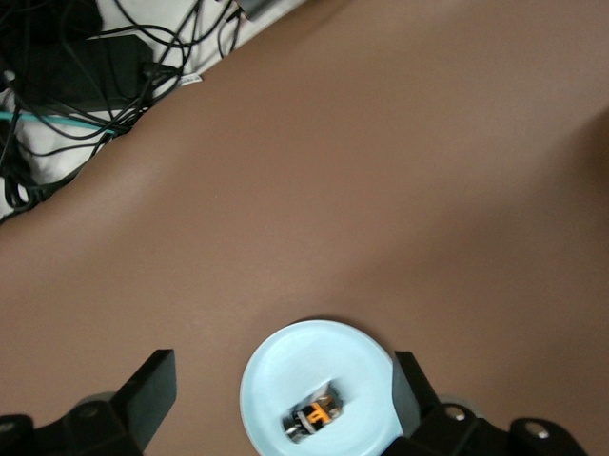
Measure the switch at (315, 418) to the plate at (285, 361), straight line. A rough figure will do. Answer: The plate at (285, 361) lies at a distance from the switch at (315, 418) of about 0.07 m.
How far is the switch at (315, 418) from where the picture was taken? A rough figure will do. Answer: The distance from the camera to the switch at (315, 418) is 0.39 m.
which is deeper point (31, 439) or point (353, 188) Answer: Of the pair point (31, 439) and point (353, 188), the one farther out is point (353, 188).
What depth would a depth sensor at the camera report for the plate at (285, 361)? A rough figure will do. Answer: The depth of the plate at (285, 361) is 0.43 m.
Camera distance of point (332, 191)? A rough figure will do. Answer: Seen from the camera, point (332, 191) lies at a depth of 0.43 m.
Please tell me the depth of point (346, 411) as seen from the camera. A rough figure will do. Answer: Relative to the camera, point (346, 411) sits at a depth of 0.42 m.
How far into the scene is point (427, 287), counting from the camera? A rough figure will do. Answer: Point (427, 287) is at a depth of 0.41 m.
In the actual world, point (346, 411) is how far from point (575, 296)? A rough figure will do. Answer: The estimated distance from point (575, 296) to point (346, 411) is 0.28 m.
